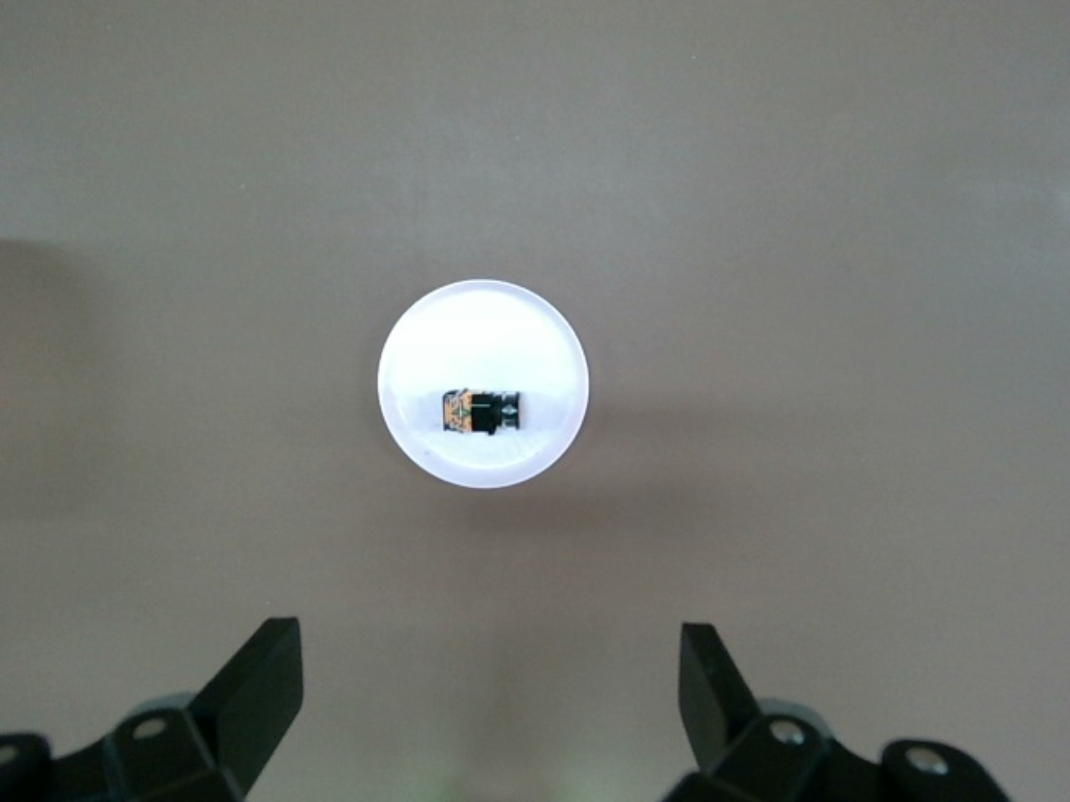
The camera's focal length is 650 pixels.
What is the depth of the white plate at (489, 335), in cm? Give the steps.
True span ≈ 18.4 cm
Edges: (378, 383), (587, 383)
Span in pixels = 587 − 378 = 209 px
Depth = focal length × true span ÷ span in pixels = 650 × 18.4 ÷ 209 = 57.2 cm
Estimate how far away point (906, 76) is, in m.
0.541
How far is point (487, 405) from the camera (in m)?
0.565
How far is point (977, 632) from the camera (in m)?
0.618
